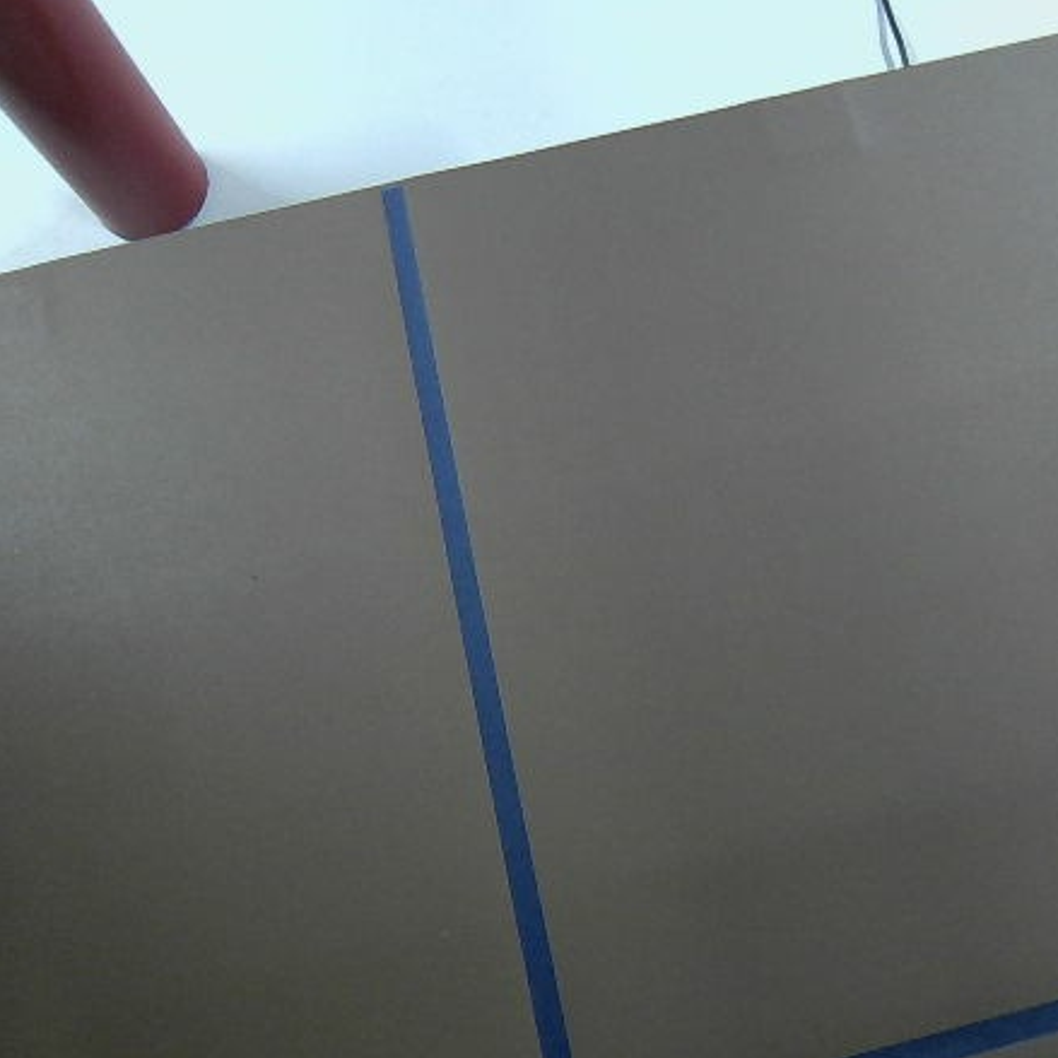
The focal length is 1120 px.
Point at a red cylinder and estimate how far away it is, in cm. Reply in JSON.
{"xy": [63, 97], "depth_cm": 50.8}
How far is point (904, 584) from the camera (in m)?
0.441
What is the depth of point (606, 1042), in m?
0.393
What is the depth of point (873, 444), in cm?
45.9
